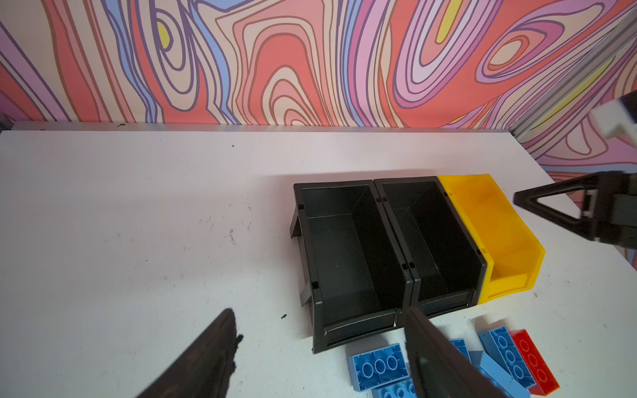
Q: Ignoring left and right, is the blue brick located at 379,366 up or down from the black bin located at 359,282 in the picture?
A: Down
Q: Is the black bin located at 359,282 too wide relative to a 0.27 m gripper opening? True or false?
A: False
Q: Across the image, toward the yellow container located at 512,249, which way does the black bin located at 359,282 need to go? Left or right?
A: Right
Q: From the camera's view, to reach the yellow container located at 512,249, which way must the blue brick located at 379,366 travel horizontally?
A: Right
